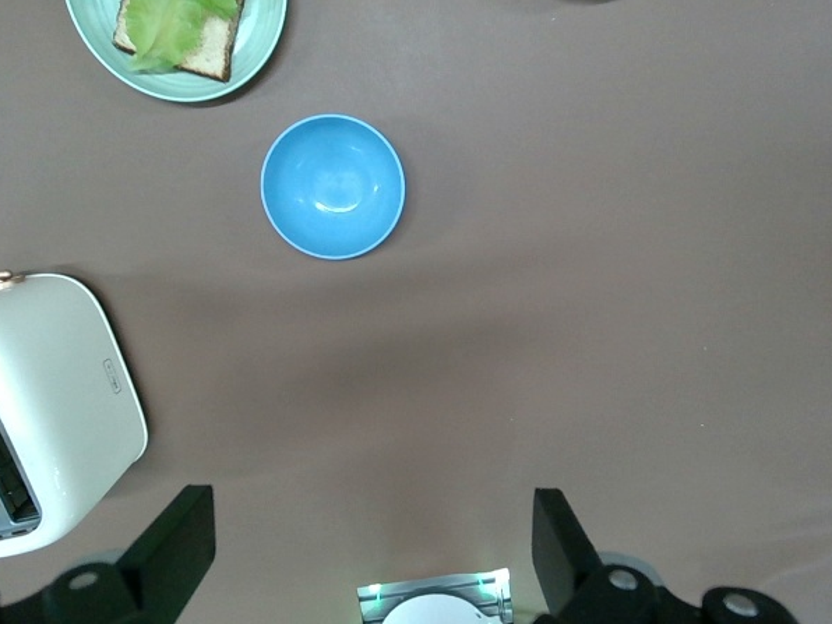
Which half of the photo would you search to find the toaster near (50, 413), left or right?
left
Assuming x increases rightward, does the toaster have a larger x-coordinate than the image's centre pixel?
no
